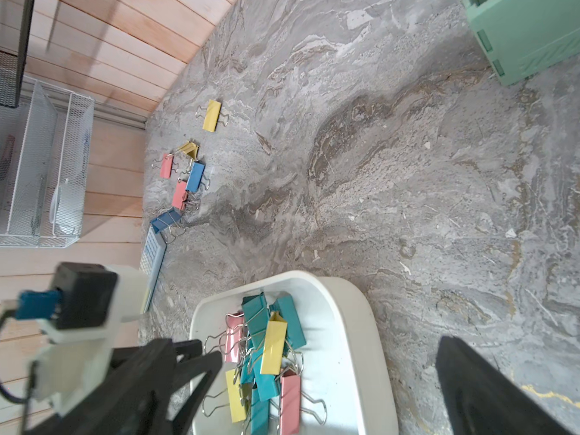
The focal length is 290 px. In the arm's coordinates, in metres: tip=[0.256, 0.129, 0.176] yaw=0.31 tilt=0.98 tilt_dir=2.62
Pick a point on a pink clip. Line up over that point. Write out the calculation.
Pink clip: at (291, 380)
Where the gripper would land: (473, 298)
Offset right in the picture ≈ -0.178 m
Offset up in the picture ≈ -0.095 m
Picture right, in the arm's axes = (cos(yaw), sin(yaw)) = (cos(0.31), sin(0.31)) = (0.952, 0.305)
Picture up, in the arm's axes = (-sin(yaw), cos(yaw)) = (-0.305, 0.952)
Move = offset right · picture right + offset up · picture up = -0.178 · (0.952, 0.305) + (-0.095) · (-0.305, 0.952) = (-0.140, -0.145) m
Goal = tip + move = (0.256, 0.129) + (-0.140, -0.145) = (0.116, -0.016) m
Length of the move = √((-0.140)² + (-0.145)²) = 0.202 m
Lined up before moving (within 0.02 m)? 0.202 ≥ 0.02, so no
